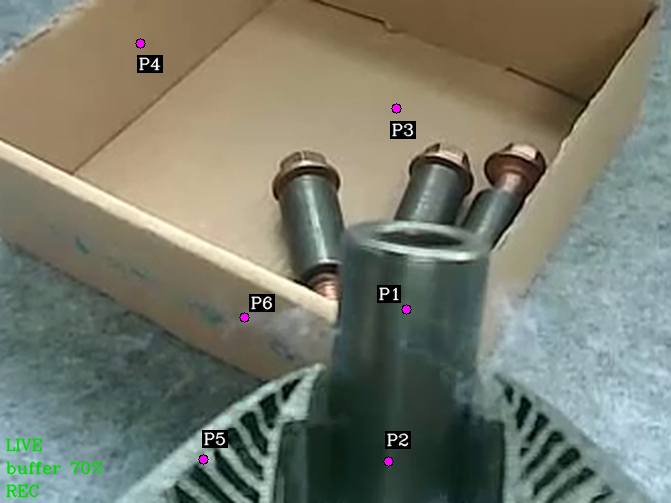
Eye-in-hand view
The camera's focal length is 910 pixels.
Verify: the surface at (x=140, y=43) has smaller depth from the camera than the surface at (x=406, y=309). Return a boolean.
false
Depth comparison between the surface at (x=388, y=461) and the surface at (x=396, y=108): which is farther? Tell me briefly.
It would be the surface at (x=396, y=108).
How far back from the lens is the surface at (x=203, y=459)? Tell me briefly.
Close to 10.4 cm.
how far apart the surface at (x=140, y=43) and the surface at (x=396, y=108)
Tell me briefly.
Somewhere around 8.7 cm.
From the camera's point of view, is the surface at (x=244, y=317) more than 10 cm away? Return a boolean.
true
